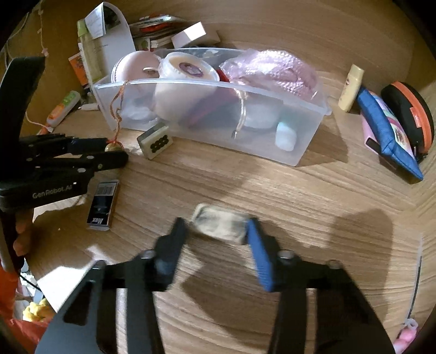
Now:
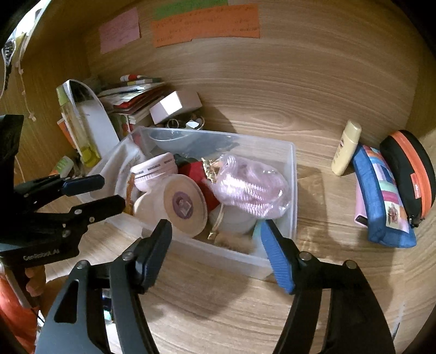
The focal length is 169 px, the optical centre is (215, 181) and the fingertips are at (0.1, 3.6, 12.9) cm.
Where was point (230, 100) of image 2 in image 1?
[246, 38]
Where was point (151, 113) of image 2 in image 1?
[172, 41]
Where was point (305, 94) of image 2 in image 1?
[313, 39]
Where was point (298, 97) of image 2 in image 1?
[307, 41]
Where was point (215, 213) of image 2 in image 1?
[236, 110]
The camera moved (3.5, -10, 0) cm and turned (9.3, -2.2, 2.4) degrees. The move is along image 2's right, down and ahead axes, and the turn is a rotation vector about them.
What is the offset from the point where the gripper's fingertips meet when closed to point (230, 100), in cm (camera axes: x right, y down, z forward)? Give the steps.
Same point in image 1: (246, 38)
Lens distortion: too large to triangulate
Depth by eye ~ 28.9 cm
Right of the camera ~ 2.8 cm
Down from the camera ~ -15.0 cm
Offset = (right, down, depth) - fingertips = (2.8, -15.0, 28.9) - (0.1, 3.6, 12.9) = (2.7, -18.6, 16.0) cm
If I closed now, would that point be between the fingertips? no
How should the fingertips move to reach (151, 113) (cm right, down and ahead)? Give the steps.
Same point in image 1: (172, 41)
Lens distortion: too large to triangulate
Depth by eye ~ 27.9 cm
Right of the camera ~ -12.0 cm
Down from the camera ~ -12.6 cm
Offset = (right, down, depth) - fingertips = (-12.0, -12.6, 27.9) - (0.1, 3.6, 12.9) = (-12.1, -16.2, 15.0) cm
If I closed now, would that point be between the fingertips? no
